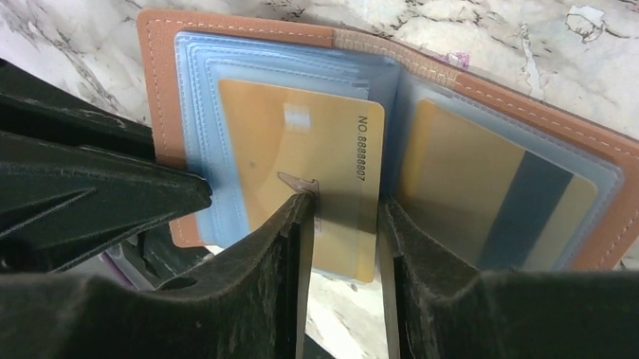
Estimate from the photo: is the gold credit card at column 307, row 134 within 2 cm of the gripper's fingertips in a straight line?
A. No
B. Yes
-> A
Relative to the gripper, is the wallet positioned on the left or the right in this image?
A. right
B. left
-> B
